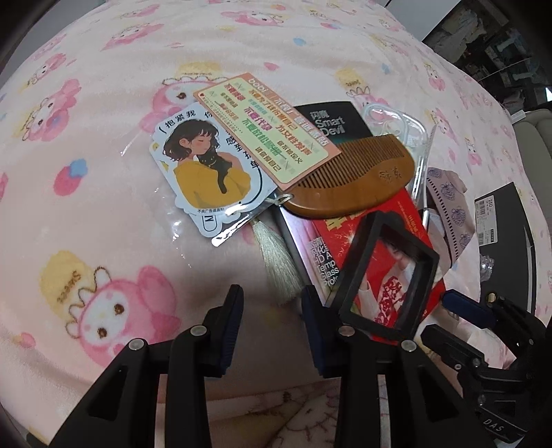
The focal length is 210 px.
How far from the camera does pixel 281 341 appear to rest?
0.415ft

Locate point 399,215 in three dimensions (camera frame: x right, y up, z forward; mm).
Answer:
(89, 14, 132)

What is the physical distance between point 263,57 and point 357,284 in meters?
0.236

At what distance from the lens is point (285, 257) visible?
13.9 cm

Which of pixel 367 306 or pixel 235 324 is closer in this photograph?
pixel 235 324

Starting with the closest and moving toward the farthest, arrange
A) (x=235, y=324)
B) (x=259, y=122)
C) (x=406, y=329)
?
(x=235, y=324) < (x=406, y=329) < (x=259, y=122)

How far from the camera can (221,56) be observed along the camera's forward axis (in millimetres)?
158

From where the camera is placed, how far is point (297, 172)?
12.5cm

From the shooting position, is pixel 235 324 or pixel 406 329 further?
pixel 406 329

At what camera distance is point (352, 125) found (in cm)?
14.5

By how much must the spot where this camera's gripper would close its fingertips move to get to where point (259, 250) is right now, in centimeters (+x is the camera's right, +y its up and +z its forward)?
(-0.8, 2.5, 0.5)

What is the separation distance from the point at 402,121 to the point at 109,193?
0.853 feet

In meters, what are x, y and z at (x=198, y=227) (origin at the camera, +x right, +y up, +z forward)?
(-0.043, 0.004, 0.118)

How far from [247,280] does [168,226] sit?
0.059 meters

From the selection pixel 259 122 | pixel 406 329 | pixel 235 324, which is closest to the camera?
pixel 235 324

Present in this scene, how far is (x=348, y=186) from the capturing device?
0.416 feet

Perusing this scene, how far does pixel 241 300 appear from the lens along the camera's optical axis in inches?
4.15

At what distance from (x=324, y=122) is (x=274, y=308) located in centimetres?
13.8

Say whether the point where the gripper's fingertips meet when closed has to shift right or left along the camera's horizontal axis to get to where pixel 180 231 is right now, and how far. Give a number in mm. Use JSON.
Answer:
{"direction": "left", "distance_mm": 55}

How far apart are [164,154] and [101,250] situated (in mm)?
74

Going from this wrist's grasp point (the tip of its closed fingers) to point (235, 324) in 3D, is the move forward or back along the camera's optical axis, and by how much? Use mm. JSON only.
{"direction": "back", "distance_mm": 42}

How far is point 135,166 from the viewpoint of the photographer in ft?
0.376

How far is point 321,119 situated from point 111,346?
0.706 ft

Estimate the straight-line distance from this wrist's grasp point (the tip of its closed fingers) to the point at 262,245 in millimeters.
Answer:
29

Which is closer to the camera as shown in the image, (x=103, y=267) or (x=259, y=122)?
(x=103, y=267)

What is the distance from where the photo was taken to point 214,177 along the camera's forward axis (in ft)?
0.401

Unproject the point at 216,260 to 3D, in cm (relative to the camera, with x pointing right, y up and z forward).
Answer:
(-3.4, -1.6, 12.5)
